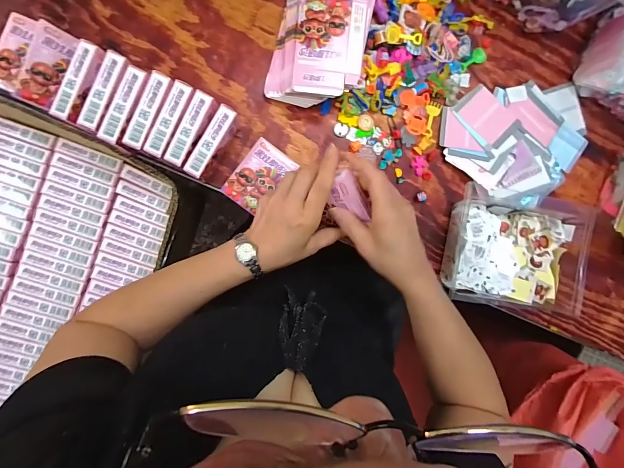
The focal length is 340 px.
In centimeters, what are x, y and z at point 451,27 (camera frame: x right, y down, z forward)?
(20.6, -30.6, 51.0)

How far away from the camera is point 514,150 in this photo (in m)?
0.507

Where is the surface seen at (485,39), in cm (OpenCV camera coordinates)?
(26.3, -29.6, 52.2)

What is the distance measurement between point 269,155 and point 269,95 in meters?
0.085

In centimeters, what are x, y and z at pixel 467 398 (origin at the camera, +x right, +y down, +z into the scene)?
(16.8, 17.8, 37.3)

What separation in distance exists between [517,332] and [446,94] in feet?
1.619

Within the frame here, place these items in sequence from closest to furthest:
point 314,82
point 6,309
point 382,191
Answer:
point 382,191 < point 314,82 < point 6,309

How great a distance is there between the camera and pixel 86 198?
1.648 ft

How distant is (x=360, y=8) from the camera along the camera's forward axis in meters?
0.431

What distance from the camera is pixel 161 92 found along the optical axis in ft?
1.318

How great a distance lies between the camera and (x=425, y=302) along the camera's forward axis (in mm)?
373

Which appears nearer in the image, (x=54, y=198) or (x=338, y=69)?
(x=338, y=69)

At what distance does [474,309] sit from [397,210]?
0.480 m

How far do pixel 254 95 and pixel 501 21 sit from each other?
1.293 ft

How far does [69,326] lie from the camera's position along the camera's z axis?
0.349m

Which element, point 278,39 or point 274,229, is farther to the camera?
point 278,39

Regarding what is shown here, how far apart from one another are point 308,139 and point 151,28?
25.2 centimetres

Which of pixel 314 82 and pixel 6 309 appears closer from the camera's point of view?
pixel 314 82

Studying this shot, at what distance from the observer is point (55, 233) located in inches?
19.68

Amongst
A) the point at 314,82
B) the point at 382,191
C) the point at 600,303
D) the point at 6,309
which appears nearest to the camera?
the point at 382,191

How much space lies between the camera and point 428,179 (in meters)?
0.514

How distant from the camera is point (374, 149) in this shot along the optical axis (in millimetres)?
500

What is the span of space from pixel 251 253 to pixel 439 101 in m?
0.365
